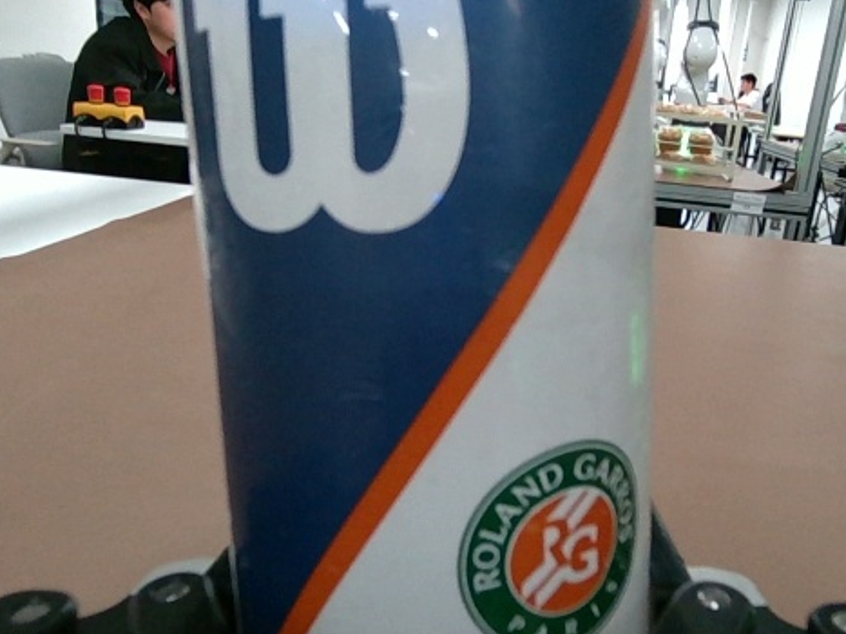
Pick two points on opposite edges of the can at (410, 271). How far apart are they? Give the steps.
Actual size ~ 6.1 cm
Opposite edges: (209, 271), (651, 271)
Size in pixels = 651 - 209 = 442 px
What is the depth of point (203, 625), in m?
0.101
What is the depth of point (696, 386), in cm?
55.4
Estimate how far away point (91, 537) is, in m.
0.323
